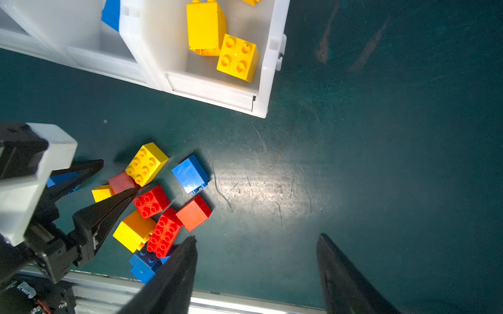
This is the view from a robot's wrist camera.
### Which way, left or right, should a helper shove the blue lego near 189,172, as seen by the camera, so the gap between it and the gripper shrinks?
right

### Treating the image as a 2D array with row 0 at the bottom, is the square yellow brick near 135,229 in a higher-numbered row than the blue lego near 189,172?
no

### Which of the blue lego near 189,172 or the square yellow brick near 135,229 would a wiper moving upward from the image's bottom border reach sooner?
the square yellow brick

